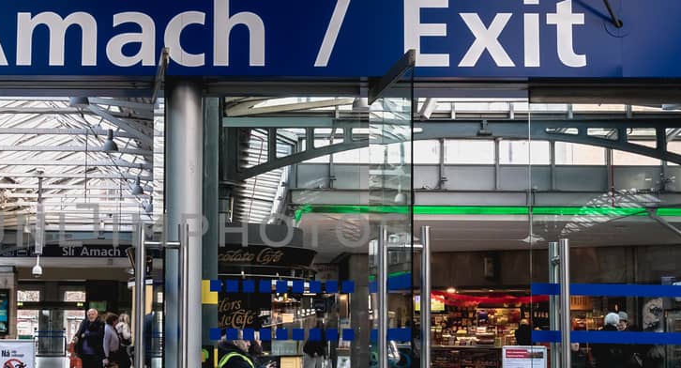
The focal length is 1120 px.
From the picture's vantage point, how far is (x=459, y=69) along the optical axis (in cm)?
534

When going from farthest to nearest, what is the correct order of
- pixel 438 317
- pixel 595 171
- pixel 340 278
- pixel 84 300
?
1. pixel 84 300
2. pixel 438 317
3. pixel 595 171
4. pixel 340 278

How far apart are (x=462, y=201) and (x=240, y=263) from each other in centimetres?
1461

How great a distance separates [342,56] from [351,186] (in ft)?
2.10

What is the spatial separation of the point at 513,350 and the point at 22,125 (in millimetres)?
17299

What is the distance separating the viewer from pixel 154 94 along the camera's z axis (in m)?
5.05

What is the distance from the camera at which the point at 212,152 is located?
5.71 metres

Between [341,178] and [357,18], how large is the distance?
2.67ft

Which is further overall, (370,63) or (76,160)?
(76,160)

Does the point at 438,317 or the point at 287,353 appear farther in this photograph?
the point at 438,317

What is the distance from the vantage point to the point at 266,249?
5.39 m

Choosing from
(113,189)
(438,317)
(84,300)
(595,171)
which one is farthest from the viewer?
(84,300)

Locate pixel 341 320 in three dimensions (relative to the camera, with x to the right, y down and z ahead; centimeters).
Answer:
(0, 63, 519)

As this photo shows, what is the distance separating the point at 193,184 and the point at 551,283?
1.69 m

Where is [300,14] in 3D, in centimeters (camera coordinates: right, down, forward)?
(-19, -79, 529)

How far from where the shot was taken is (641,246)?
5.86 meters

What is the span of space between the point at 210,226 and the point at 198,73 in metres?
0.79

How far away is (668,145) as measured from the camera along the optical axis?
18.4 ft

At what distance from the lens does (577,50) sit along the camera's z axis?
17.8 ft

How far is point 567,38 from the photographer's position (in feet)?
17.8

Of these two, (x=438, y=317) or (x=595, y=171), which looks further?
(x=438, y=317)

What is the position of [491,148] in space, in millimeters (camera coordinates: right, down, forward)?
(2501, -580, 19305)

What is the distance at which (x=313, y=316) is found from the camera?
5.22 meters
